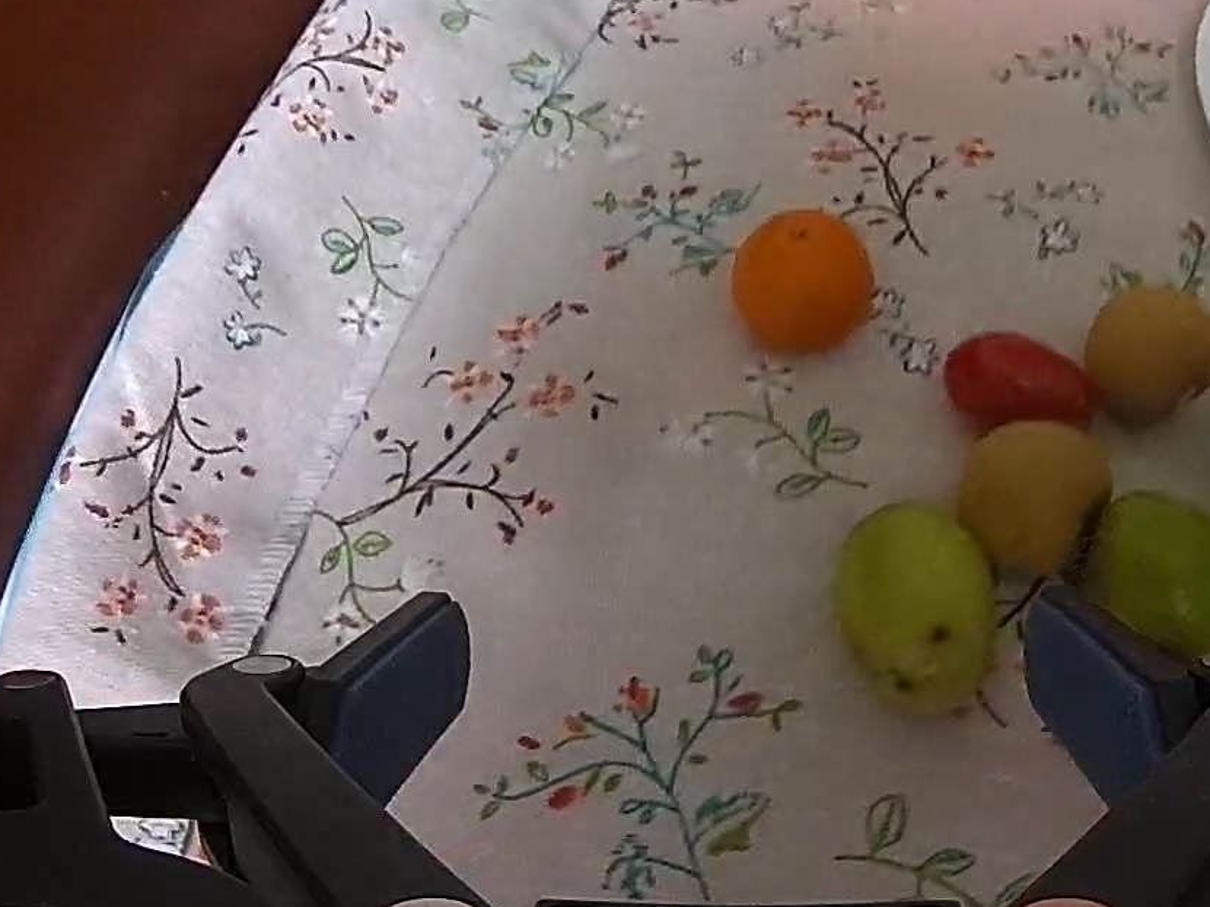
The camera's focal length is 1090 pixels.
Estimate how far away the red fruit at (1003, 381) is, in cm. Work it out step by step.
Real size ≈ 2.9 cm
Edges: (944, 385), (1088, 377)
Apparent size = √((1088 − 944)² + (385 − 377)²) = 144 px
Distance = focal length × real size ÷ apparent size = 1090 × 2.9 ÷ 144 = 22.0 cm
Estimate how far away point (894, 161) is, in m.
0.265
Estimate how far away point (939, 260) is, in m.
0.244
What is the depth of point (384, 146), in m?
0.262
